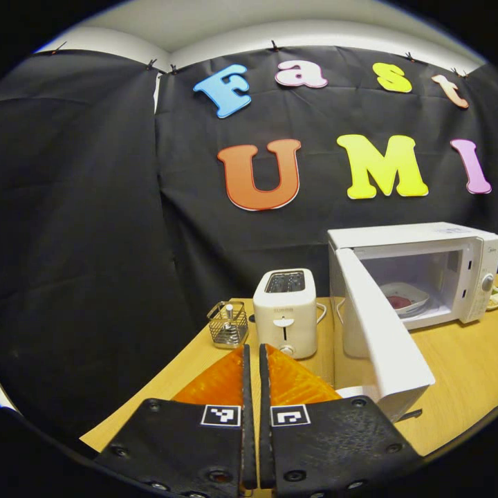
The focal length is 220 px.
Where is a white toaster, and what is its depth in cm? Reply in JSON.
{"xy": [285, 298], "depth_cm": 38.0}
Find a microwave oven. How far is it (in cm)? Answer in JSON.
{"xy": [438, 291], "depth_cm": 41.5}
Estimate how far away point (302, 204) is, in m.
0.743
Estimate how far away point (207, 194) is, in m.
0.771
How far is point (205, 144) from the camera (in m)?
0.750
